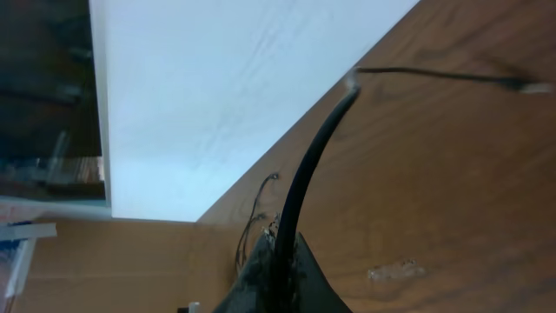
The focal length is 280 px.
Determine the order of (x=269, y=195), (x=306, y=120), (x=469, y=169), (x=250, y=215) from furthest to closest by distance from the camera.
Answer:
1. (x=250, y=215)
2. (x=269, y=195)
3. (x=306, y=120)
4. (x=469, y=169)

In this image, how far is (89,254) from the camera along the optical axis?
1105 millimetres

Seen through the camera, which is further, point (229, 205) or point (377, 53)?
point (229, 205)

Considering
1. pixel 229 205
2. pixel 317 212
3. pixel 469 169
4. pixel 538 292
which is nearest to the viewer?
pixel 538 292

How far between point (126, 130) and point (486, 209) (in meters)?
0.612

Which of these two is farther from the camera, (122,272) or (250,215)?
(122,272)

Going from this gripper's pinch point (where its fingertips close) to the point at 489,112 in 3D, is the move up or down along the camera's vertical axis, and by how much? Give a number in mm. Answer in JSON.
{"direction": "up", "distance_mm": 75}

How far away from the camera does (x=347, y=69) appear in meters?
0.460

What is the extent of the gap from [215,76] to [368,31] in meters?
0.243

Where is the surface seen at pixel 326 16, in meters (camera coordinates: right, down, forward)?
(0.067, -0.183, 0.369)

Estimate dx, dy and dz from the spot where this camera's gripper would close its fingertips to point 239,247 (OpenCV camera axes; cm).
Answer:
(-9.8, 21.8, 67.7)

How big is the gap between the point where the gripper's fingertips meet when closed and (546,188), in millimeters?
244

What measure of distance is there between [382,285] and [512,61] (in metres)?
0.270

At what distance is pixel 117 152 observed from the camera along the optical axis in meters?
0.673

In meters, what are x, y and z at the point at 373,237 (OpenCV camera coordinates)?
(0.126, 0.107, 0.362)

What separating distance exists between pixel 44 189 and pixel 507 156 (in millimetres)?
1372

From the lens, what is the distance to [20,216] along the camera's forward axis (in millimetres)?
1061

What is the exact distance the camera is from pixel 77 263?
107.9 centimetres

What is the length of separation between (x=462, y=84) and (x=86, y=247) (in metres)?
1.323

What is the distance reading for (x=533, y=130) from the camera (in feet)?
0.755

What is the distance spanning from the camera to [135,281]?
113.5 centimetres

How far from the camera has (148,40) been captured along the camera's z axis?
0.387 meters

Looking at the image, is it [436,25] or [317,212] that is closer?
[436,25]

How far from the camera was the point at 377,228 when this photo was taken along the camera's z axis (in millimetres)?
359

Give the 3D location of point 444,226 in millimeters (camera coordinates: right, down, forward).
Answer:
(171, 72, 283)

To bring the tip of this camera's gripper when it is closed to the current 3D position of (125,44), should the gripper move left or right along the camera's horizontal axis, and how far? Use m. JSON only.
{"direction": "left", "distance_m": 0.209}

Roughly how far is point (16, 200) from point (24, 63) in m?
0.633
